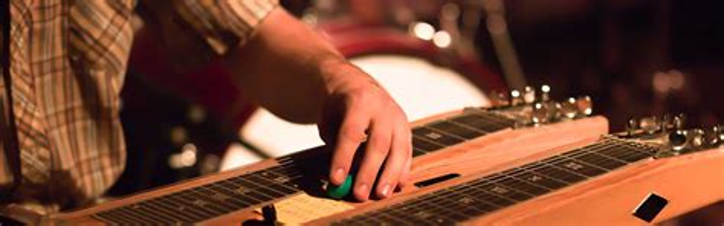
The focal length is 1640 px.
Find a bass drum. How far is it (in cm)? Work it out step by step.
Position in the image: (393, 71)
Edge pixels: (228, 150), (478, 61)
Span in pixels = sqrt((478 - 228)^2 + (150 - 61)^2) = 265 px
Actual span ≈ 50.0 cm
Distance = focal length * actual span / span in pixels = 1640 * 50.0 / 265 = 309.4 cm
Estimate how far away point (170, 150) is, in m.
2.773
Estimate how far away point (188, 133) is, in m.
2.796
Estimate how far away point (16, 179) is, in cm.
180.7
